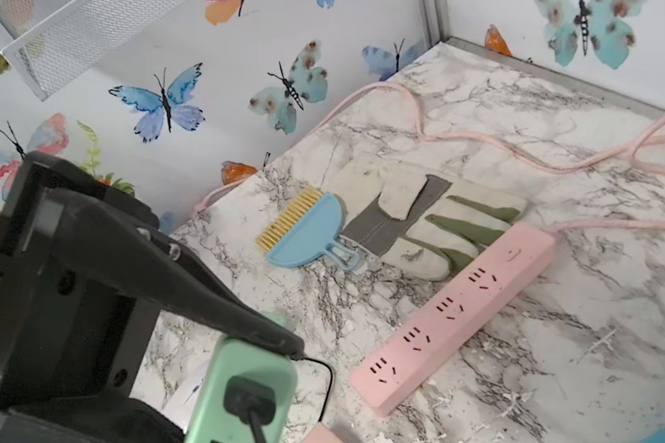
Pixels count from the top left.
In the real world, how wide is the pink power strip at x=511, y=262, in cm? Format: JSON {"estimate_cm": 4.7}
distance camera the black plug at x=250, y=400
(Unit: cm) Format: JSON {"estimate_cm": 12.4}
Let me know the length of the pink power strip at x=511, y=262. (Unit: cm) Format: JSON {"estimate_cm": 22.7}
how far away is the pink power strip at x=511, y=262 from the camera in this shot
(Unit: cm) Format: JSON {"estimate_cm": 42.8}
